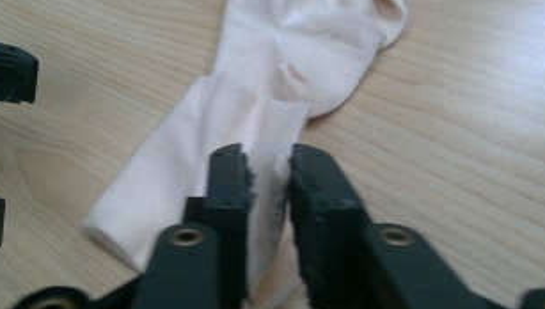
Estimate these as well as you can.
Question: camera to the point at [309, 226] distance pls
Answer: 8.0 cm

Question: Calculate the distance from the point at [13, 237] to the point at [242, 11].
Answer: 15.6 cm

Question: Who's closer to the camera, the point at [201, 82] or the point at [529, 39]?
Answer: the point at [201, 82]

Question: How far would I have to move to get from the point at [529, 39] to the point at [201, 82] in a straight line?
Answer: 16.4 cm

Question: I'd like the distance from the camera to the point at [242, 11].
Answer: 20.9 cm

